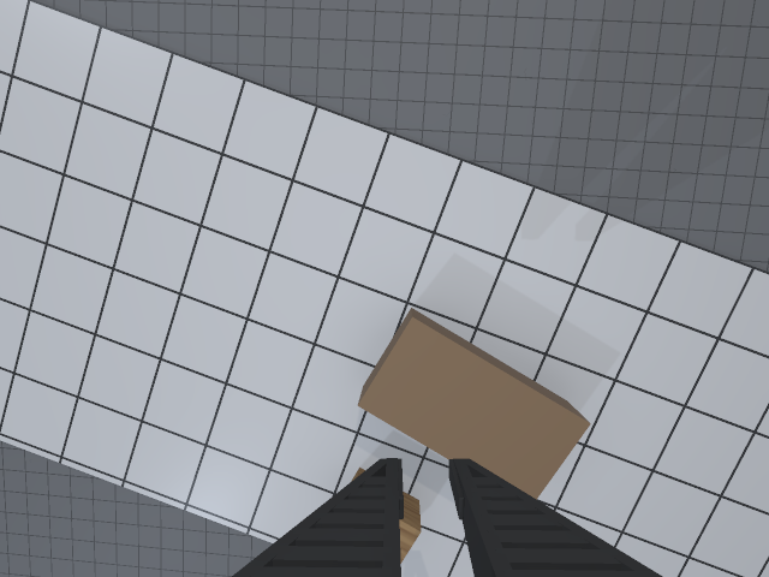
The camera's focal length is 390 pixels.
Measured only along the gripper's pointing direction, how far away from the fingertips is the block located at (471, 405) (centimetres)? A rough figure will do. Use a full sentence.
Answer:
The axial distance from the jaws to the block located at (471, 405) is 4 centimetres.
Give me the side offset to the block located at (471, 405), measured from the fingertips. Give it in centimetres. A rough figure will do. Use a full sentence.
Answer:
Taken left-right from the claw, the block located at (471, 405) is located 2 centimetres right.
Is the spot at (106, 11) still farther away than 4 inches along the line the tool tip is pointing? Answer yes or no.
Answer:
No.
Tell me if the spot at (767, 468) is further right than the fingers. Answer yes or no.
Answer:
Yes.
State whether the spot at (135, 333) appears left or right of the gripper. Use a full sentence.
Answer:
Measured against the claw, the spot at (135, 333) lies left.
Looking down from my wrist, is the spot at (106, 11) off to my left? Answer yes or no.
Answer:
Yes.
